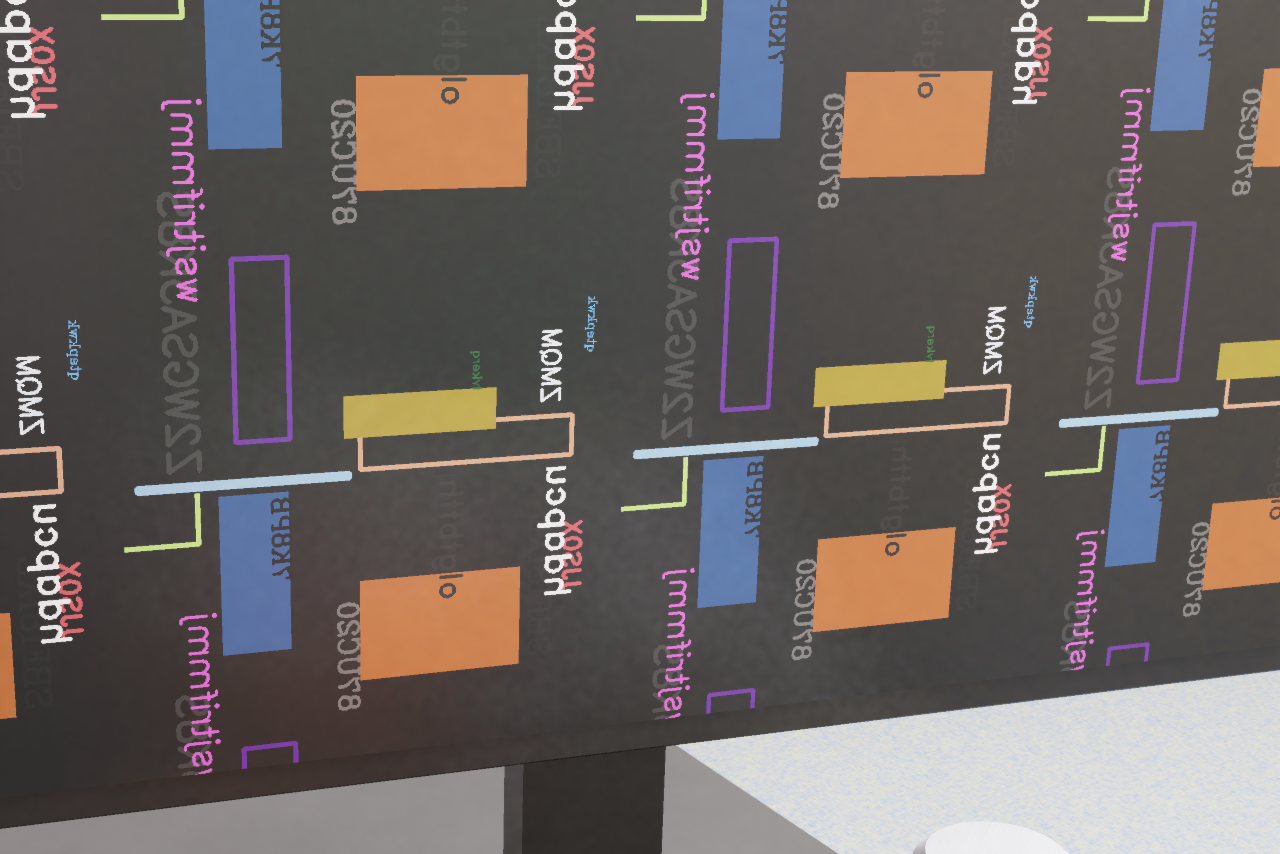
What's the camera depth reading for pixel x=1107, y=748?
Answer:
From where the picture was taken, pixel x=1107, y=748 is about 3009 millimeters away.
Camera-to-pixel x=1090, y=92 range?
Answer:
The depth at pixel x=1090, y=92 is 716 millimeters.
How much is the distance from pixel x=1107, y=748 to pixel x=676, y=763?
Answer:
The straight-line distance between pixel x=1107, y=748 and pixel x=676, y=763 is 2159 millimeters.
I want to know how far pixel x=645, y=695 is from the camera.
Answer:
Looking through the camera, pixel x=645, y=695 is about 725 millimeters away.
Where along the depth axis is pixel x=310, y=295, counting from the camera?
Answer:
The distance from the camera to pixel x=310, y=295 is 643 millimeters.
